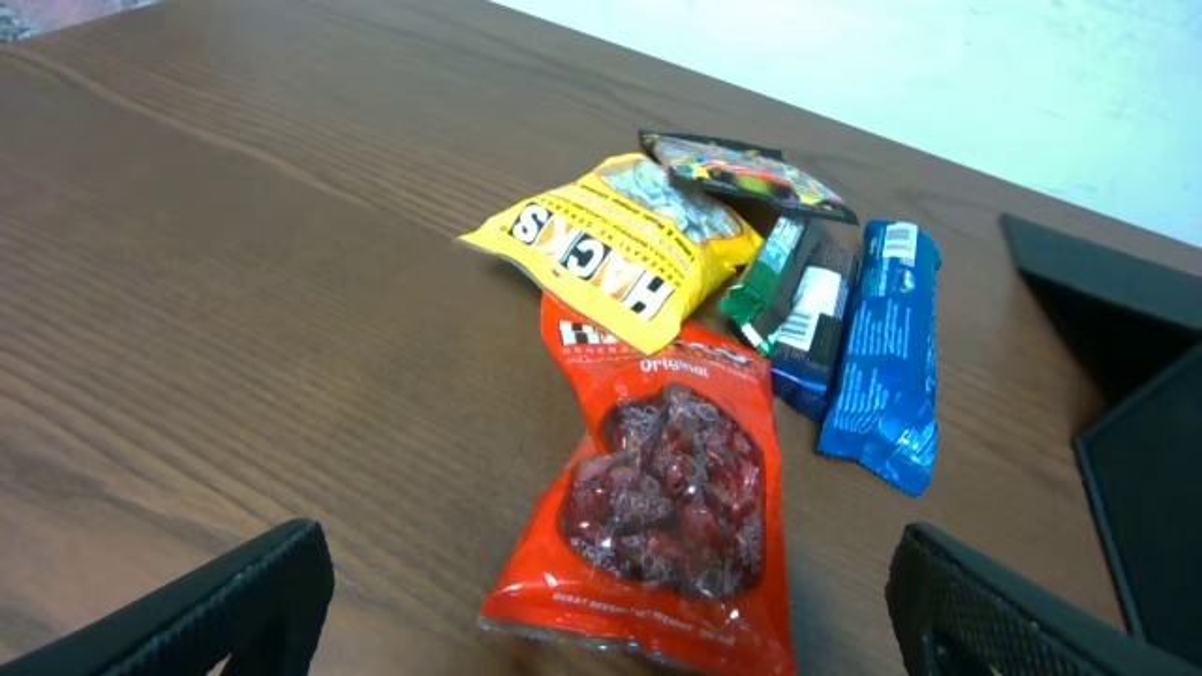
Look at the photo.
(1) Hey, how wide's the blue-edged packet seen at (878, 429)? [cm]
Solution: 4.2 centimetres
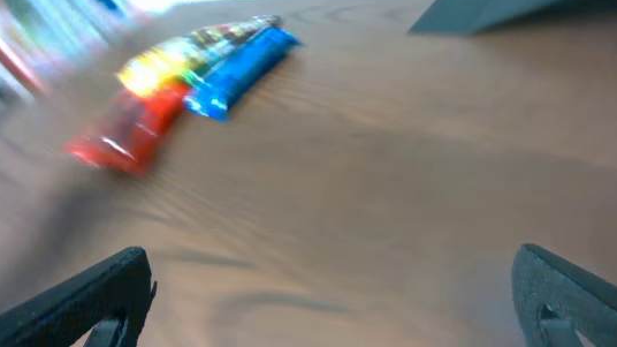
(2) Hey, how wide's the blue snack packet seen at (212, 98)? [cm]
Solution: 5.0 centimetres
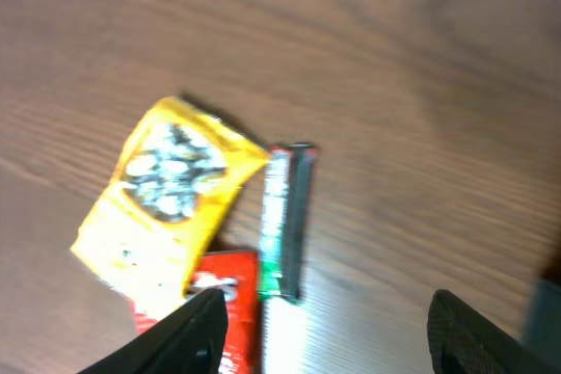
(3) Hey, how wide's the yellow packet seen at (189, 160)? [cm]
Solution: 10.0 centimetres
